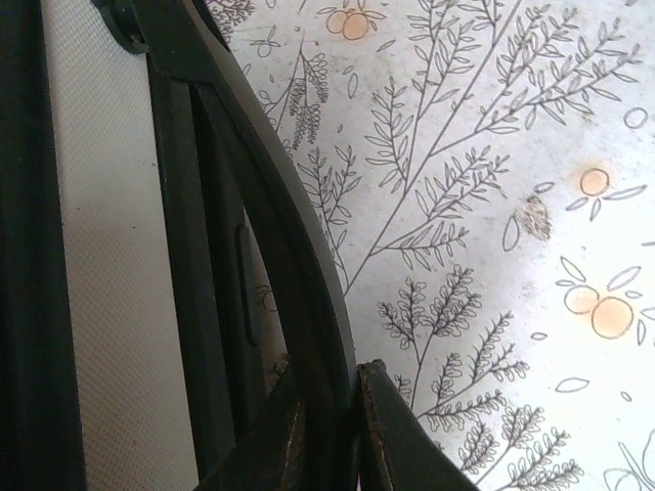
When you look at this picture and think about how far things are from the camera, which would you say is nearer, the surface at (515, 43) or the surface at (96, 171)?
The surface at (96, 171).
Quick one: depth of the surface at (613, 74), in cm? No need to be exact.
Approximately 12 cm.
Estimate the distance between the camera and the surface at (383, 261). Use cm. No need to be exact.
Approximately 14 cm.
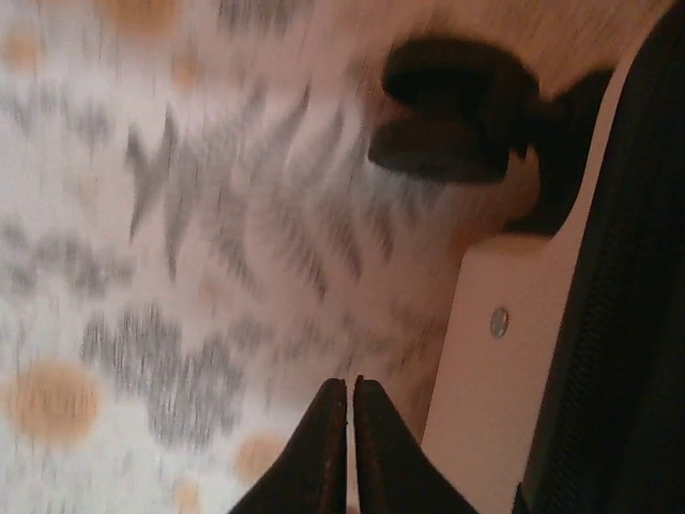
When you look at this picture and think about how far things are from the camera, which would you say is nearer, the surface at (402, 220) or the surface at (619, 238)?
The surface at (619, 238).
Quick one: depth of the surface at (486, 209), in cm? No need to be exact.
Approximately 21 cm.
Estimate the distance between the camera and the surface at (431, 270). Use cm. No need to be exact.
Approximately 21 cm.
